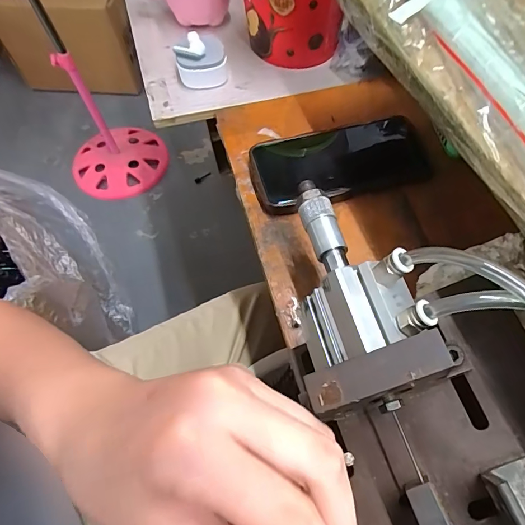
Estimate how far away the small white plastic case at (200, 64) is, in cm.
40.9
